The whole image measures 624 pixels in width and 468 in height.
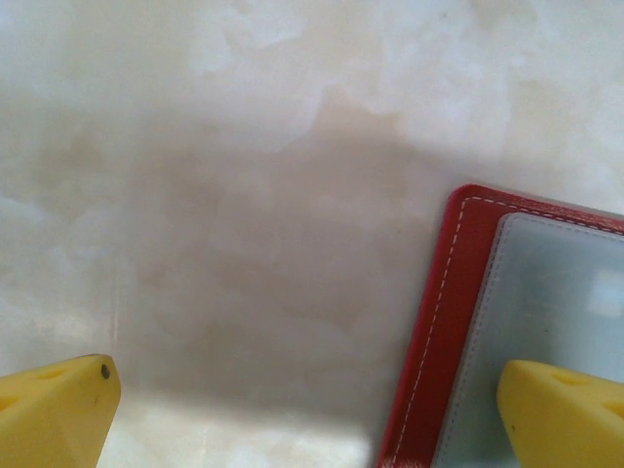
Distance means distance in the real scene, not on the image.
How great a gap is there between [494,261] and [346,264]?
0.038 meters

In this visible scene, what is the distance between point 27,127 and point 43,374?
65 millimetres

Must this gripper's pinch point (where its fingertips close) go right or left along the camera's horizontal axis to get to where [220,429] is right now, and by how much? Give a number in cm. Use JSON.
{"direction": "left", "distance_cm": 2.5}

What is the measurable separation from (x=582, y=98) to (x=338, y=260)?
0.072 metres

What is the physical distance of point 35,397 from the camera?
2.72 inches

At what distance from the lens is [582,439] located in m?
0.067

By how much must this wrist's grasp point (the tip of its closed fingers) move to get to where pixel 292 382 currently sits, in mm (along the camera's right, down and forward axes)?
(-5, 6, 11)

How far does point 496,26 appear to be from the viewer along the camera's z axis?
9.3 cm

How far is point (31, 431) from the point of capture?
6.6cm

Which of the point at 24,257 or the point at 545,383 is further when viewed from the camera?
the point at 24,257

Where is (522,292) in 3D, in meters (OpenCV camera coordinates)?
(0.055, 0.014, 0.096)

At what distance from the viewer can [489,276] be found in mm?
98

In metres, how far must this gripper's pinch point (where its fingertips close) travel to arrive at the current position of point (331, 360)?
0.012

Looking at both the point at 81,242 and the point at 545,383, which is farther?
the point at 81,242

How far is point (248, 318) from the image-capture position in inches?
4.09

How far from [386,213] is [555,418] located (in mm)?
56

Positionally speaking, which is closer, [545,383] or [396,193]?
[545,383]

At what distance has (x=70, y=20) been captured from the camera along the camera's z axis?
0.098m

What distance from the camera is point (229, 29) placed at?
0.096m

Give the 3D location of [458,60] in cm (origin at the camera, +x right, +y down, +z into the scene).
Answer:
(3.8, -4.4, 9.4)

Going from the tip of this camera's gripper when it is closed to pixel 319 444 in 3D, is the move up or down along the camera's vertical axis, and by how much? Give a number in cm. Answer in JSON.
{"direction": "down", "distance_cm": 2.4}

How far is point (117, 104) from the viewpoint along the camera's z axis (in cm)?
10.0

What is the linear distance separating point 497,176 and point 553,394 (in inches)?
2.01

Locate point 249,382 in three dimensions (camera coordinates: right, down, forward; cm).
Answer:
(-1.6, 4.0, 10.6)

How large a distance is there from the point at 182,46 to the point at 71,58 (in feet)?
0.098
